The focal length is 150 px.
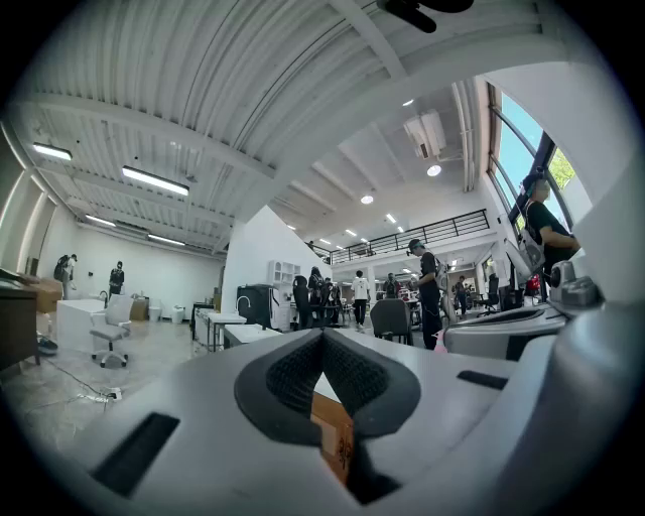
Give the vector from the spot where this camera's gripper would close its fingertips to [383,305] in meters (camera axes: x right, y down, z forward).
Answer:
(0.679, 0.502, 1.444)

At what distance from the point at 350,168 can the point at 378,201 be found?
229.1 cm

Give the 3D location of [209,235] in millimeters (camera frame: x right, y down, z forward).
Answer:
(-3513, -633, 4137)

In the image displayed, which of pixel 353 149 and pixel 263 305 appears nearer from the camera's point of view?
pixel 263 305

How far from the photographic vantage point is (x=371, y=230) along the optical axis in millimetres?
7853

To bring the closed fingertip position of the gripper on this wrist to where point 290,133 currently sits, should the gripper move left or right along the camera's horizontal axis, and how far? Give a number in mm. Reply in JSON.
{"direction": "left", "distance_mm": 357}

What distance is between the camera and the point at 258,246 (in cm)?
399.0

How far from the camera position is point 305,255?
553.1 cm

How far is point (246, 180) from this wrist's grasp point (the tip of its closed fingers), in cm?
270.1

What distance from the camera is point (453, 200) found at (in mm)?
4977

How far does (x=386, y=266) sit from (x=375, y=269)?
564mm

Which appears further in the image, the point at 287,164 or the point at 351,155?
the point at 351,155

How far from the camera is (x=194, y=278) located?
4.33 meters

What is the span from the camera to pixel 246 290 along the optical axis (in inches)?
100.48

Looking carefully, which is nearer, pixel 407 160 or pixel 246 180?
pixel 246 180

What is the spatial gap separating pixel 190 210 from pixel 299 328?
3.22 meters

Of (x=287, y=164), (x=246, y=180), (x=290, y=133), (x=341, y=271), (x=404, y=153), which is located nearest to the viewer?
(x=290, y=133)

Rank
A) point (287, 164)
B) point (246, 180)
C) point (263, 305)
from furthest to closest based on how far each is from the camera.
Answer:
point (263, 305) → point (246, 180) → point (287, 164)

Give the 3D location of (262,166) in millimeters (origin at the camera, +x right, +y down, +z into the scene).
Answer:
(-804, -1225, 1849)

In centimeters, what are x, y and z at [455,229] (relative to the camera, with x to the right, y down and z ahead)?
(544.6, -106.3, 495.0)

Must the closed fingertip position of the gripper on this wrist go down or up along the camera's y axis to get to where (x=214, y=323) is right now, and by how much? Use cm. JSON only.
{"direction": "down", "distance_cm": 87.5}

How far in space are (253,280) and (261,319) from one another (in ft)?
4.80

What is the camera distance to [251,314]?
2347mm

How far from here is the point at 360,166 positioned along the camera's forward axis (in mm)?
5776

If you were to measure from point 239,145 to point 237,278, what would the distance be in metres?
2.35

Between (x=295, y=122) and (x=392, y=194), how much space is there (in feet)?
22.33

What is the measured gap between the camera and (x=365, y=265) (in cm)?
711.8
